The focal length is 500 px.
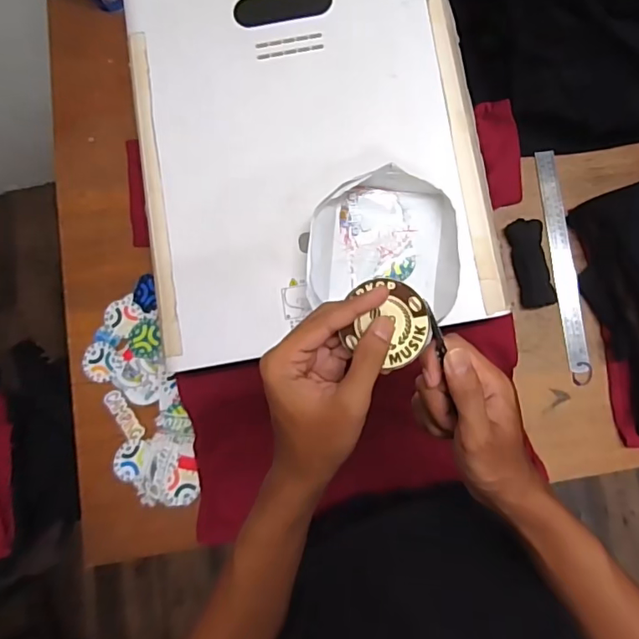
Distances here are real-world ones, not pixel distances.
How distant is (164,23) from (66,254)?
375 mm

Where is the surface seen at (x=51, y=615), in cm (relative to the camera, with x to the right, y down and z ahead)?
(-71.3, 79.2, 152.8)

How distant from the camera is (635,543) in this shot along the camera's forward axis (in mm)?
1376

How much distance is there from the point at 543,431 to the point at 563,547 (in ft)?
1.18

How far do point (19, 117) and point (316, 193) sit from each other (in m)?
1.55

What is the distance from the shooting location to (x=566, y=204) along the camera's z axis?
0.70m

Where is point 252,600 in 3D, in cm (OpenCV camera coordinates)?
(-4.3, 19.1, 37.1)

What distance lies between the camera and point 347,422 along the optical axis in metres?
0.34

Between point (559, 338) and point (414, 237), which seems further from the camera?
point (559, 338)

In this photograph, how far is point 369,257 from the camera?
1.856 ft

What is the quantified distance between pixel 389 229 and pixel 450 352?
0.26m

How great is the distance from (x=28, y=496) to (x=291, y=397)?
88.5 centimetres

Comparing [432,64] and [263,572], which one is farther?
[432,64]

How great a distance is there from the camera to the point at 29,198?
1702 mm

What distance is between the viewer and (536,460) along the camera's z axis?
27.05 inches

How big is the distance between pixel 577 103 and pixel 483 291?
31.2cm

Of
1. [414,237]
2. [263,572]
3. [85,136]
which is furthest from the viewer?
[85,136]

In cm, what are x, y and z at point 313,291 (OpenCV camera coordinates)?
(-0.4, -3.1, 53.0)

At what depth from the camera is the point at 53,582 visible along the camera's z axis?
1.51 meters

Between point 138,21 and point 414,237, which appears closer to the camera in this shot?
point 414,237

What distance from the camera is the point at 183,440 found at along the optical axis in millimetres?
753

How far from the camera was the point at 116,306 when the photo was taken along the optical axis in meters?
0.78

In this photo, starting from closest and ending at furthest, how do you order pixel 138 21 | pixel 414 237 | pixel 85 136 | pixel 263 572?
pixel 263 572, pixel 414 237, pixel 138 21, pixel 85 136
